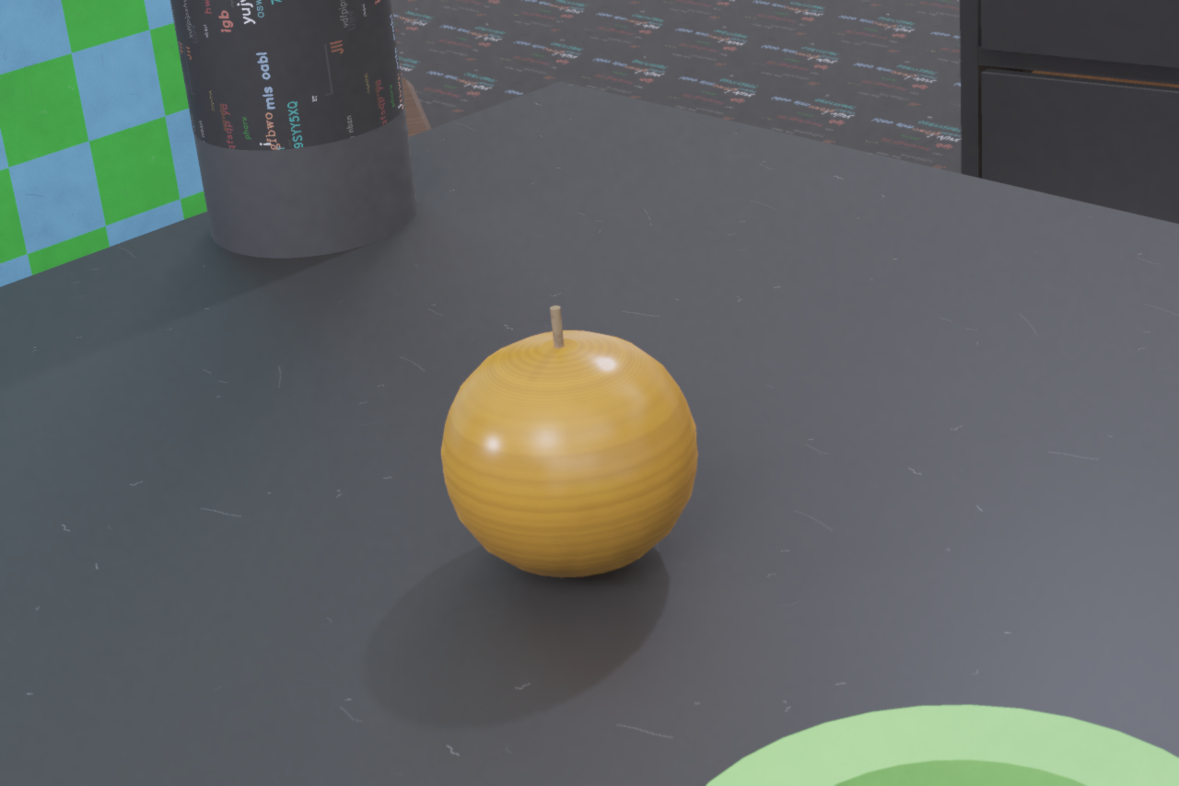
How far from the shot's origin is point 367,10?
0.718 m

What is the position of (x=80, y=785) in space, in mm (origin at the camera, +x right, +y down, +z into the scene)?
(-112, 86, 461)

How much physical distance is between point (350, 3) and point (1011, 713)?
1.284 feet

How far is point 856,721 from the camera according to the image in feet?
1.365

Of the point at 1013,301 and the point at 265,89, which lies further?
the point at 265,89

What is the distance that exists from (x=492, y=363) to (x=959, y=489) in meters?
0.129

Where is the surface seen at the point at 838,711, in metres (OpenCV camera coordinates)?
(0.055, 0.070, 0.461)

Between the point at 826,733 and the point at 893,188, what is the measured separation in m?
0.370

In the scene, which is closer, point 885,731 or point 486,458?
point 885,731

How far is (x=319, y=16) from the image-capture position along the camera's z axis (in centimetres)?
70.5

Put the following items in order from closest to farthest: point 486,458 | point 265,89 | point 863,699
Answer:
point 863,699
point 486,458
point 265,89

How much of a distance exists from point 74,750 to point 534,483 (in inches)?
4.74

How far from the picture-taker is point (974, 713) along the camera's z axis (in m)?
0.415

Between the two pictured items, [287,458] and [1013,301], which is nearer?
[287,458]

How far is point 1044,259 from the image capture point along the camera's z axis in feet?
2.230

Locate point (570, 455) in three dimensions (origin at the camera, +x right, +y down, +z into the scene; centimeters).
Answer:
(-0.4, 1.4, 48.9)

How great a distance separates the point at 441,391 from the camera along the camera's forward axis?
62.8cm

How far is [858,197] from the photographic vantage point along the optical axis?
74.4 cm

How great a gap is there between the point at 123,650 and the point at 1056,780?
23.2cm

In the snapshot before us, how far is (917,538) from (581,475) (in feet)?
0.306

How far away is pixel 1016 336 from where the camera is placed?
628 millimetres

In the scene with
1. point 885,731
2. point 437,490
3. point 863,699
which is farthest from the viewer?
point 437,490

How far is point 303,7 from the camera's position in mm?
702
